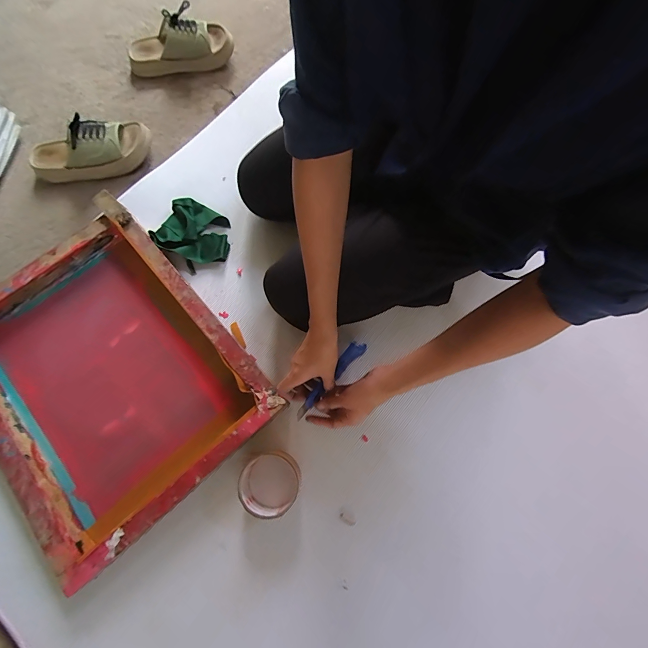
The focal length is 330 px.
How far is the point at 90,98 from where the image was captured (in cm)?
77.0

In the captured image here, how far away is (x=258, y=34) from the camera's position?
802 millimetres

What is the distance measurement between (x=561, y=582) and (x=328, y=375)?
905mm

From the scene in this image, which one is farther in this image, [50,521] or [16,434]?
[16,434]

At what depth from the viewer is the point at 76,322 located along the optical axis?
55.1 cm

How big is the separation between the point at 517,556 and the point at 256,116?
4.239ft

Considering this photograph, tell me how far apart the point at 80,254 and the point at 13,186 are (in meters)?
0.329

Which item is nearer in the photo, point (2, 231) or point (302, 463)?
point (302, 463)

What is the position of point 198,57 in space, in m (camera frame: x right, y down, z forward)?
(-0.287, -0.613, 0.746)

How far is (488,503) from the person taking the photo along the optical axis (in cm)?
98.8

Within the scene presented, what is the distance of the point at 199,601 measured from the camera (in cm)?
45.0

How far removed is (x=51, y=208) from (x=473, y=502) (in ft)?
4.288

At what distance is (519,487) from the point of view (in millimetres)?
981

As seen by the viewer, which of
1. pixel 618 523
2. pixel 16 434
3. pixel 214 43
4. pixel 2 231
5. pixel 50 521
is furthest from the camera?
pixel 618 523

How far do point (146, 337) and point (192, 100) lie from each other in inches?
21.96

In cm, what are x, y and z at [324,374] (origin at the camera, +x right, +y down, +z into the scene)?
(0.0, 6.7, 43.2)

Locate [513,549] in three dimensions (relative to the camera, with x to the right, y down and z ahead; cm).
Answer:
(51.9, 61.7, 89.0)

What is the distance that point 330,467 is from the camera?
1.749ft

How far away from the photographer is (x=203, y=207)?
0.615 m

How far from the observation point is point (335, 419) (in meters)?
0.471

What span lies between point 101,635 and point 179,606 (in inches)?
4.24

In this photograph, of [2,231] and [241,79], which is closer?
[2,231]

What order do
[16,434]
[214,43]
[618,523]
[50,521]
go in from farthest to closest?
[618,523] > [214,43] > [16,434] > [50,521]
